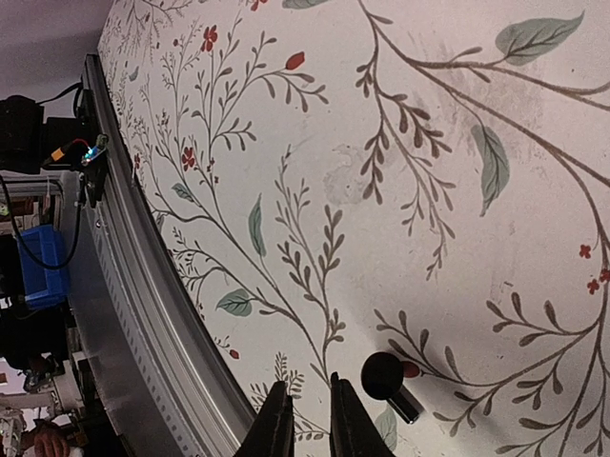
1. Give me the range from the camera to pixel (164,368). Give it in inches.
9.7 inches
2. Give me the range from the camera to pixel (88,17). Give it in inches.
14.7 inches
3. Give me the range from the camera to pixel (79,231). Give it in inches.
16.8 inches
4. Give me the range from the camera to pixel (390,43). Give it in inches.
4.0 inches
